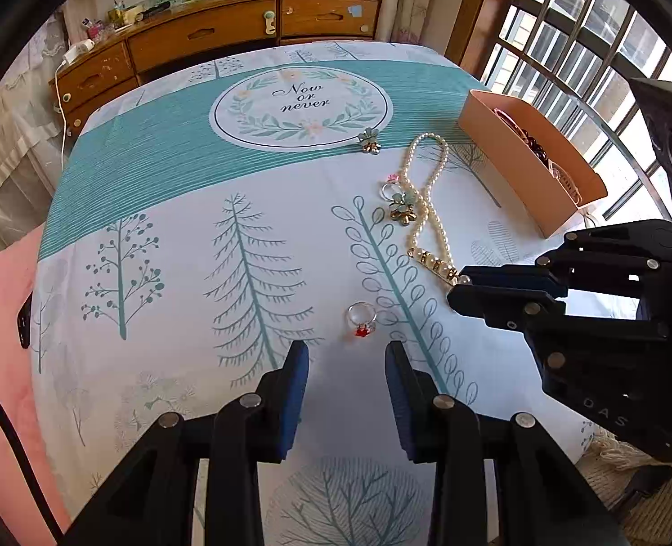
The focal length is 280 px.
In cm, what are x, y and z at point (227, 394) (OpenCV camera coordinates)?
(-6.1, 6.8, 13.6)

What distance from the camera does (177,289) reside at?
0.160 m

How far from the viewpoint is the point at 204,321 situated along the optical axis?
0.503ft

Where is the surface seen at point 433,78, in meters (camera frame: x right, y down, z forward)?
(0.145, -0.297, 0.326)

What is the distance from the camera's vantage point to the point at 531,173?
0.198 metres

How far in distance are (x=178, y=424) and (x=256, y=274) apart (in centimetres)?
11.5

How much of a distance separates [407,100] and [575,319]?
303 millimetres

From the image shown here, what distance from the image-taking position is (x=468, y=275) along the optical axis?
134 millimetres

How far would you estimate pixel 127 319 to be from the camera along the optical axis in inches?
5.81

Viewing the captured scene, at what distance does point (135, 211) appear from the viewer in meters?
0.186

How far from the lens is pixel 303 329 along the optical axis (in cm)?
15.6

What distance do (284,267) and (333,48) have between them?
41.7cm

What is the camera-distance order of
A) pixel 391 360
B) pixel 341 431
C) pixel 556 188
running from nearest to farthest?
pixel 391 360 < pixel 341 431 < pixel 556 188

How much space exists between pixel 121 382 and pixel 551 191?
364 mm

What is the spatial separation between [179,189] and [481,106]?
300mm

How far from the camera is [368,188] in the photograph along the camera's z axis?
0.206 m

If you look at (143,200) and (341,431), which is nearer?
(341,431)

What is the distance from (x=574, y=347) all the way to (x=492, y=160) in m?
0.237

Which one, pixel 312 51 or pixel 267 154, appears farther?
pixel 312 51

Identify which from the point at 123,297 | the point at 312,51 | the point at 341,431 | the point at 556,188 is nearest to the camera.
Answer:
the point at 341,431

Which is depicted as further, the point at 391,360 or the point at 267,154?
the point at 267,154

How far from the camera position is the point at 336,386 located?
5.66 inches

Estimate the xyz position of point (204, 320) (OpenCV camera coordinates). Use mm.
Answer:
(-80, 29, 153)
